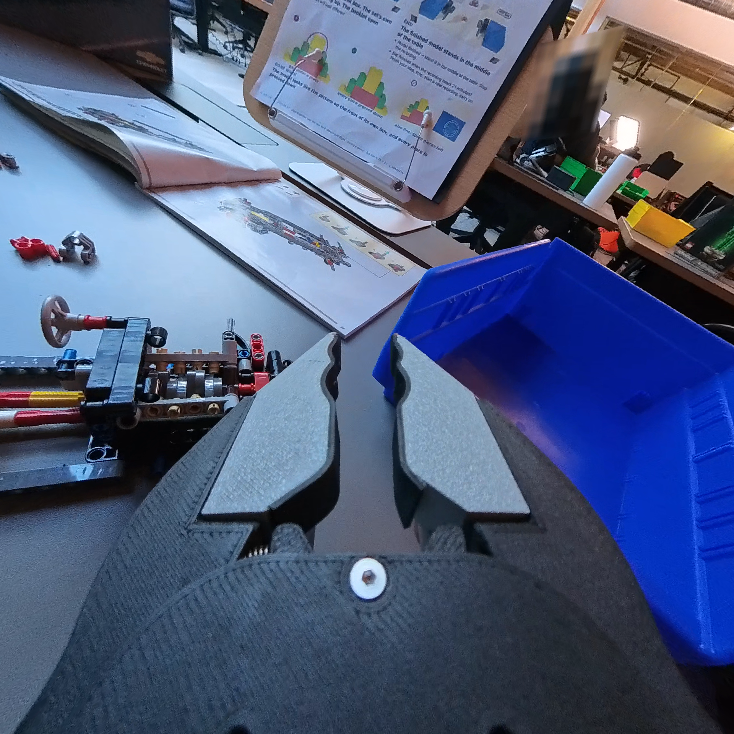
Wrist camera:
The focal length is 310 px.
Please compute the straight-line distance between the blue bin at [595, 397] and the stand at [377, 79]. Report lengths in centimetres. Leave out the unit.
45.4
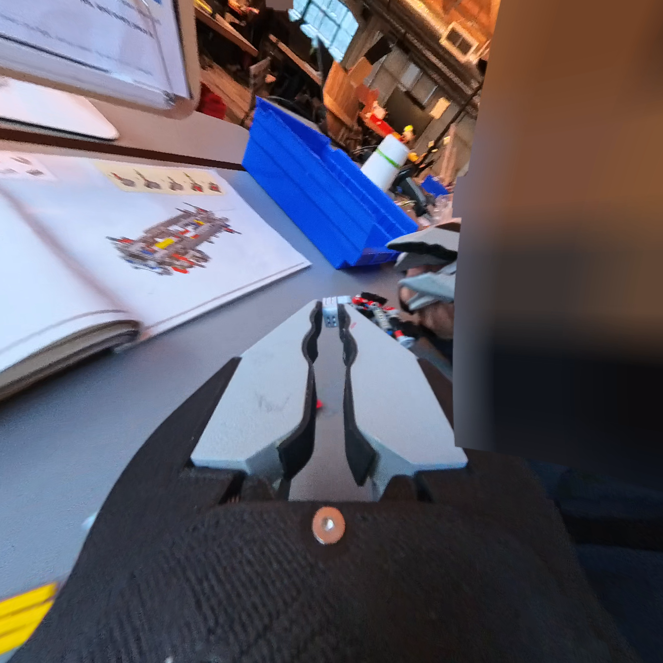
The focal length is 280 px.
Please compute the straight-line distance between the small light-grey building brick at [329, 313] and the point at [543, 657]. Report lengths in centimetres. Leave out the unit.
12.3
